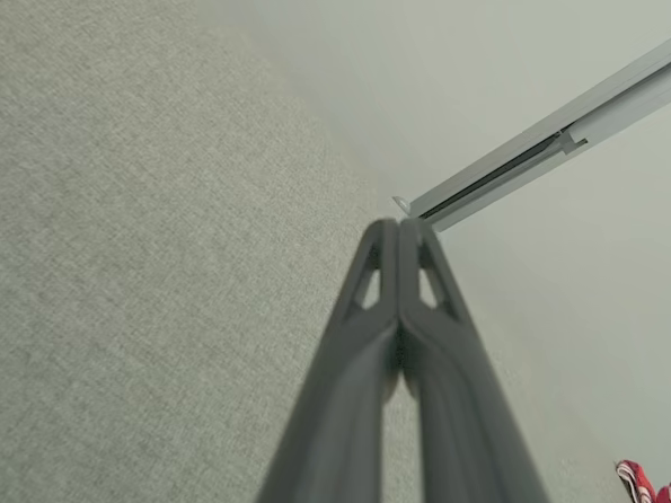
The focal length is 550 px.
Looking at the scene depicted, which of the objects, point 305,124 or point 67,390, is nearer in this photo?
point 67,390

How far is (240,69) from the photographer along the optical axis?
383 mm

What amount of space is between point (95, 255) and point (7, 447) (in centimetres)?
7.3

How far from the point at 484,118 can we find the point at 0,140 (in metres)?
0.654

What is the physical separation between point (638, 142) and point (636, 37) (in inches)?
5.98

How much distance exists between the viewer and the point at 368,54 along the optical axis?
0.736m

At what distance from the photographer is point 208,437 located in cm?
20.8

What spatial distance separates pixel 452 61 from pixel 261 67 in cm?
38.9

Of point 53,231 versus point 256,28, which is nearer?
point 53,231

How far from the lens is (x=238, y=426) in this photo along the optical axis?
22.0 centimetres

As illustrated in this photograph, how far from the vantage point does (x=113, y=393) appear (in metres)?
0.190

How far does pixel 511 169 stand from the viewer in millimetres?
800

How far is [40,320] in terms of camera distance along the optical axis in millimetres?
185

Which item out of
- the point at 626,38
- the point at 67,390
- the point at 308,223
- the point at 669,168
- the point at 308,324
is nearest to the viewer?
the point at 67,390

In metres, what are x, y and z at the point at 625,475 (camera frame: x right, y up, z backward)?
(0.315, -0.245, -0.561)

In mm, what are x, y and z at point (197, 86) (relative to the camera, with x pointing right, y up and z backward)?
(-77, 95, -324)

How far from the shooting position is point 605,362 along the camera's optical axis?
37.84 inches

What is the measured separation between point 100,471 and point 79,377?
0.030 m

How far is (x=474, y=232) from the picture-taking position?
0.872 metres

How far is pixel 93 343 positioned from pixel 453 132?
662 mm

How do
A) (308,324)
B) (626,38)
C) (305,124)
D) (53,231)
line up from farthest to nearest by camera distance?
(626,38), (305,124), (308,324), (53,231)

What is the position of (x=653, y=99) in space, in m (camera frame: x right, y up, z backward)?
(0.440, 0.211, -0.700)

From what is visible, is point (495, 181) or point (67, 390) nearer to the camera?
point (67, 390)
